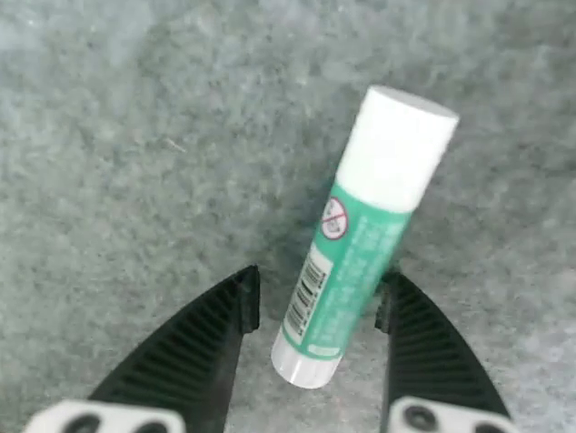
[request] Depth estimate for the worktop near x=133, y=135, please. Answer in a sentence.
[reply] Its depth is about 10.6 cm.
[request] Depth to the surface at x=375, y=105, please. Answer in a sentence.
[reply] The surface at x=375, y=105 sits about 8.1 cm away.
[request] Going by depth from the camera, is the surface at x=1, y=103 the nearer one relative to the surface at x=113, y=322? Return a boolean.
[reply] True
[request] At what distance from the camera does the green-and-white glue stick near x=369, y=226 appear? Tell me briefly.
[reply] 9.0 cm, roughly.
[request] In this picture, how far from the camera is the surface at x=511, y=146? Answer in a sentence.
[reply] It's roughly 9.8 cm from the lens.
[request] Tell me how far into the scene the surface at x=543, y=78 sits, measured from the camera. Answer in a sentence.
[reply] The surface at x=543, y=78 sits about 9.0 cm away.
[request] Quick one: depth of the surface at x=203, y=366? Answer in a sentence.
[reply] The surface at x=203, y=366 sits about 9.2 cm away.
